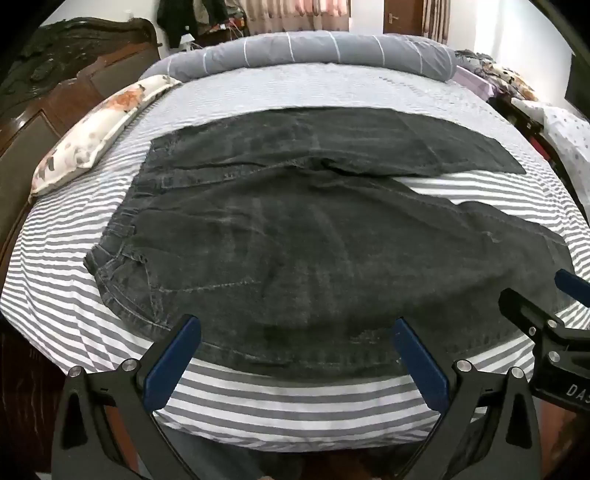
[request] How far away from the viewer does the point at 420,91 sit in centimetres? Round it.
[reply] Maybe 53 centimeters.
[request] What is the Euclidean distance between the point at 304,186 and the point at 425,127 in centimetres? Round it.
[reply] Close to 33 centimeters.
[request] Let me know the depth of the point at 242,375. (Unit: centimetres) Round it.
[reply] Looks like 17 centimeters.
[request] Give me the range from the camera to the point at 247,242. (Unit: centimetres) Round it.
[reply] Estimated at 22 centimeters.
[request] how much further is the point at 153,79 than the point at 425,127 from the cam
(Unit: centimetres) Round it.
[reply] Roughly 20 centimeters.
